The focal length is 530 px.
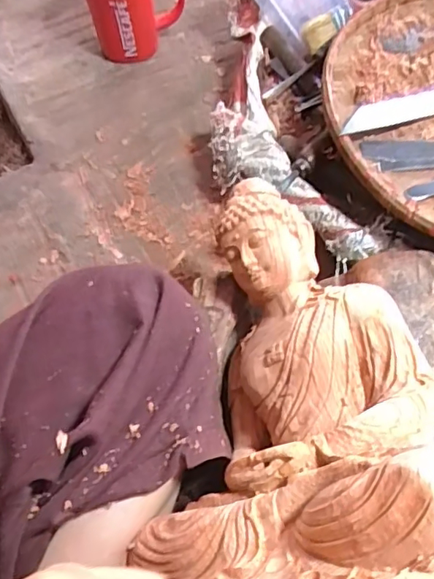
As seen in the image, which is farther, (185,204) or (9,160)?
(9,160)

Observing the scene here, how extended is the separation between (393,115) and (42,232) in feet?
1.205

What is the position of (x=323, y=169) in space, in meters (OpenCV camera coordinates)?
(0.100, -0.108, 0.508)

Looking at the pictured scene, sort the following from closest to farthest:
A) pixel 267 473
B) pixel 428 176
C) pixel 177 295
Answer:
pixel 267 473, pixel 177 295, pixel 428 176

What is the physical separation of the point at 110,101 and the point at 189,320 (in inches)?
17.20

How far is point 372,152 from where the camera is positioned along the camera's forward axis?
0.480 meters

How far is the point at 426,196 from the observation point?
457 millimetres

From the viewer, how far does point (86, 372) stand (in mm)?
299

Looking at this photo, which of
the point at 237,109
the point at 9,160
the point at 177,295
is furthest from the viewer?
the point at 9,160

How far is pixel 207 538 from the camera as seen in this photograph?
27.9 centimetres

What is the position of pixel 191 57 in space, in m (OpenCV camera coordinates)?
(-0.029, -0.282, 0.710)

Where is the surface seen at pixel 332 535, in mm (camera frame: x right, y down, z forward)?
(52, 111, 222)

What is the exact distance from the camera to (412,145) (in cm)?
48.2

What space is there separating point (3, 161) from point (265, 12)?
1.133 feet

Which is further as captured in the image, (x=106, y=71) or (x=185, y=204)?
(x=106, y=71)

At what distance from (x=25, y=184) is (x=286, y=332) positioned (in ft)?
1.290

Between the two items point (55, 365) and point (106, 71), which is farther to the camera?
point (106, 71)

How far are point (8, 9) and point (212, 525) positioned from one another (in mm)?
754

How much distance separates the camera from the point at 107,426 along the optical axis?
27.0cm

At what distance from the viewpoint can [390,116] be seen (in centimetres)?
49.3

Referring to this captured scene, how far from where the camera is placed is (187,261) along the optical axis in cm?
55.9

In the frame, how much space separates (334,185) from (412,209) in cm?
10.2

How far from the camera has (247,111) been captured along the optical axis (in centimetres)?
56.0
